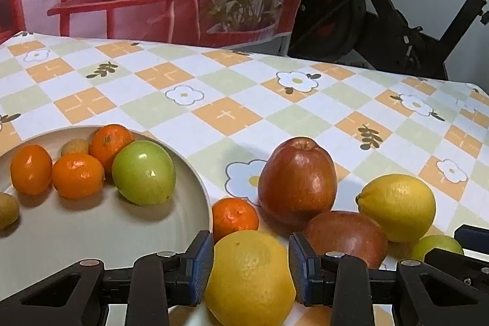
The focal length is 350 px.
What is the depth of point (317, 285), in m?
0.107
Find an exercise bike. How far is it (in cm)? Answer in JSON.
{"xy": [335, 23], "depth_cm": 133.1}
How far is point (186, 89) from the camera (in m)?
0.400
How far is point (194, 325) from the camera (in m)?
0.198
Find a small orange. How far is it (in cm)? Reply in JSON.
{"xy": [31, 162], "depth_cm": 23.1}
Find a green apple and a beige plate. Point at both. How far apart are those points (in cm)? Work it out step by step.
Green apple: pixel (143, 171), depth ≈ 23.6 cm
Beige plate: pixel (55, 232), depth ≈ 22.3 cm
Gap in the image plane ≈ 8.2 cm
Depth gap = 23.6 - 22.3 = 1.3 cm
Straight-line distance = sqrt(gap in the image plane^2 + depth gap^2) = sqrt(8.2^2 + 1.3^2) = 8.3 cm
